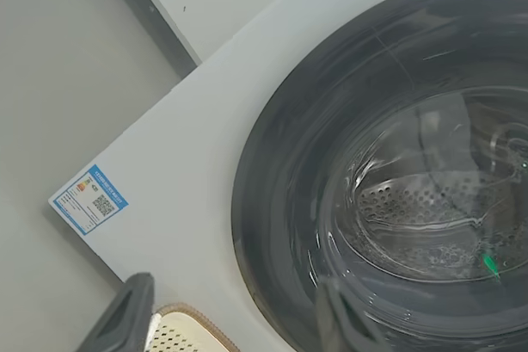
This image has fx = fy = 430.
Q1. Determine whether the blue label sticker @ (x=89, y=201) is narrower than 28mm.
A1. no

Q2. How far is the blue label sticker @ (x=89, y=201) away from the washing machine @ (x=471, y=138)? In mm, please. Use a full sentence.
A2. Measured point to point, the blue label sticker @ (x=89, y=201) and the washing machine @ (x=471, y=138) are 466mm apart.

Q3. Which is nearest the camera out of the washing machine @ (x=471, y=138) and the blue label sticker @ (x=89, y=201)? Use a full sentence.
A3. Of the washing machine @ (x=471, y=138) and the blue label sticker @ (x=89, y=201), the lower depth value goes to the washing machine.

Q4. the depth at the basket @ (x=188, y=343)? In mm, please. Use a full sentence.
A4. As far as I can tell, the basket @ (x=188, y=343) is 599mm from the camera.

